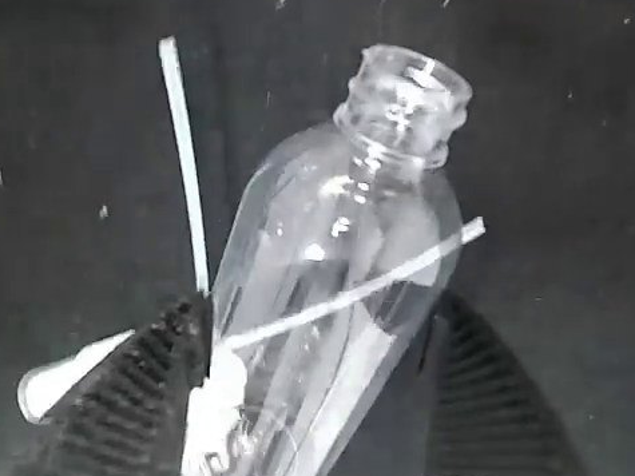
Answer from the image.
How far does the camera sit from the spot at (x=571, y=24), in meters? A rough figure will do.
0.14 m
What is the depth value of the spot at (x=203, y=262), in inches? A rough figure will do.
7 in
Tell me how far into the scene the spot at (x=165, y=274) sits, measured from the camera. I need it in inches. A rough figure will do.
7 in
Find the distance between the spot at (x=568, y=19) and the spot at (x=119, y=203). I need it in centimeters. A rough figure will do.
12 cm
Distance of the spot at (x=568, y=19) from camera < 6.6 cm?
No
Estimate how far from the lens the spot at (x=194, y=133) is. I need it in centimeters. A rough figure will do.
15 cm
